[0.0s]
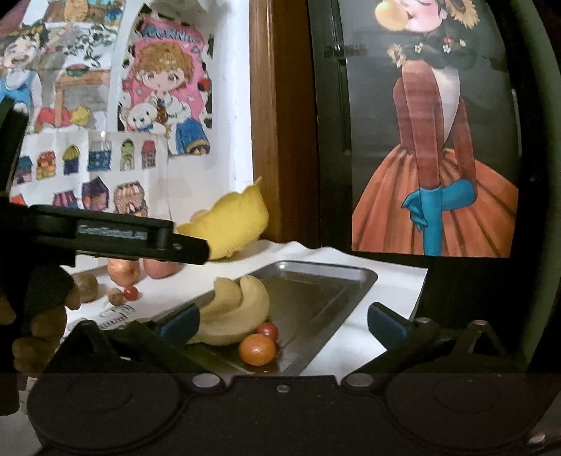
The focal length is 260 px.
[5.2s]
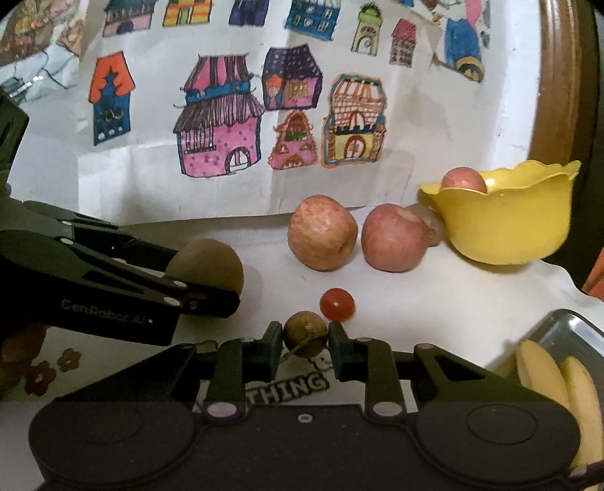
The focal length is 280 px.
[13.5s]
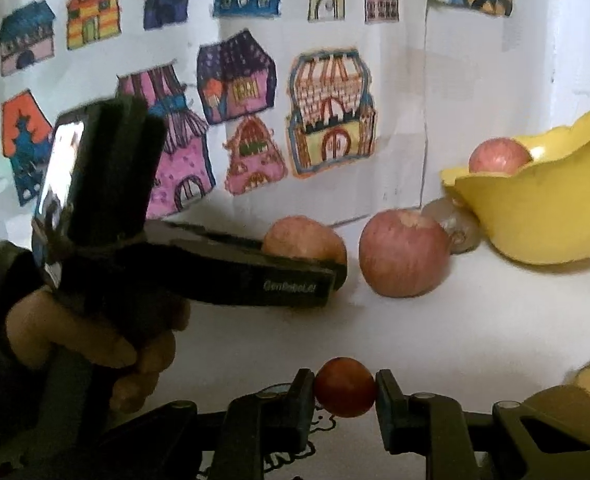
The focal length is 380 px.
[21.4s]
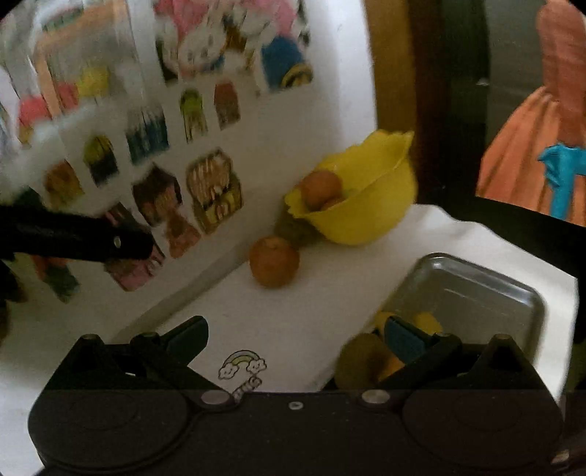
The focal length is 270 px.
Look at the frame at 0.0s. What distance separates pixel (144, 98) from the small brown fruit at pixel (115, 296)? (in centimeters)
40.7

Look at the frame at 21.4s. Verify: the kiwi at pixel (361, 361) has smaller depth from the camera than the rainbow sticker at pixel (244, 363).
yes

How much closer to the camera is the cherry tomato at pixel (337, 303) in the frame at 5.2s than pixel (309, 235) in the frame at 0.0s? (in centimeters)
60.2

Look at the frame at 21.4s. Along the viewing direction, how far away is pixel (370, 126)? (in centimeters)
47.8

